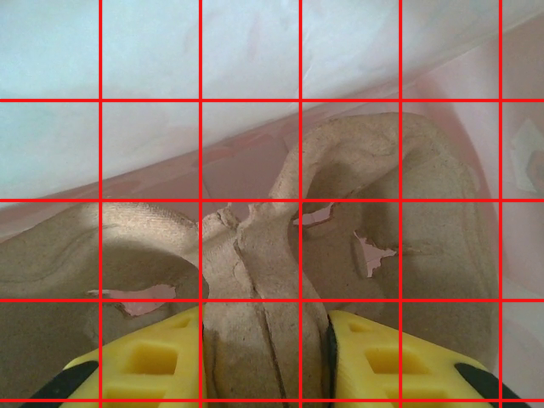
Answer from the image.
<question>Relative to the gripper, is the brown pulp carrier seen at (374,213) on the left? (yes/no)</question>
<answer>No.</answer>
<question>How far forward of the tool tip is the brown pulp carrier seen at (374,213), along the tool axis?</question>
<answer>0.053 meters.</answer>
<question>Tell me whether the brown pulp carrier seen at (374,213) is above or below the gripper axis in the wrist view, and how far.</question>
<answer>0.008 meters up.</answer>
